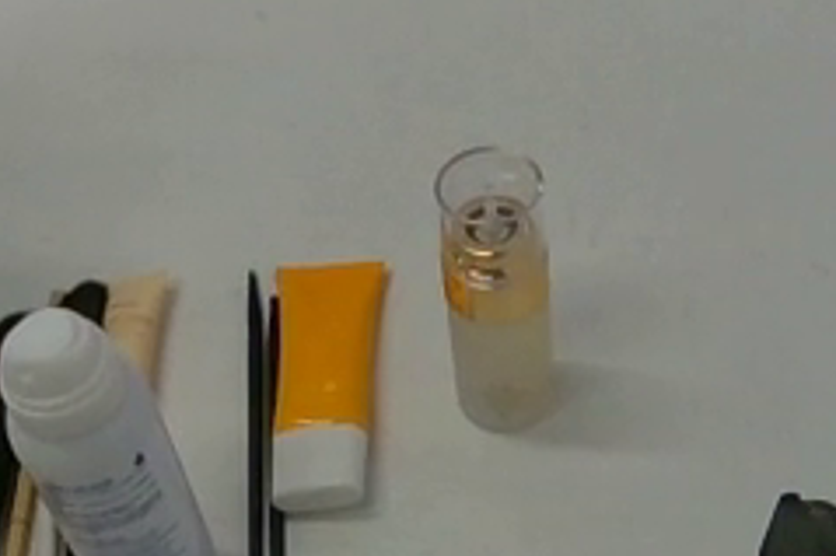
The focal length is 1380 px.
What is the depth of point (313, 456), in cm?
49.9
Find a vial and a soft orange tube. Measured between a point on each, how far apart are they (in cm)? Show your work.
Vial: at (487, 190), depth ≈ 43.9 cm
Soft orange tube: at (327, 382), depth ≈ 51.9 cm
Gap across the image ≈ 8.3 cm
Depth gap = 51.9 − 43.9 = 8.0 cm
Total distance = √(gap across the image² + depth gap²) = √(8.3² + 8.0²) = 11.5 cm
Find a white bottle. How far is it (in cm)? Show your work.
Pixel: (85, 421)
Edge pixels: (49, 512), (168, 445)
Size in the image = √((168 − 49)² + (512 − 445)²) = 137 px
Physical size ≈ 4.0 cm
Depth = focal length × physical size / size in the image = 1380 × 4.0 / 137 = 40.3 cm
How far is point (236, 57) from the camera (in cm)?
66.2
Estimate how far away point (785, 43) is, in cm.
62.0
